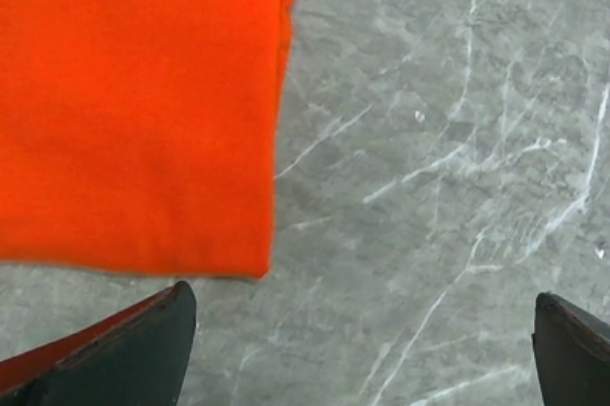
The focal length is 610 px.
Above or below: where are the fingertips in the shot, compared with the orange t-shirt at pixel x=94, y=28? below
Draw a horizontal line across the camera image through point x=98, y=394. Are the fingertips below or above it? above
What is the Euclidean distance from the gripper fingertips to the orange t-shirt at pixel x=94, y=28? 0.195 m
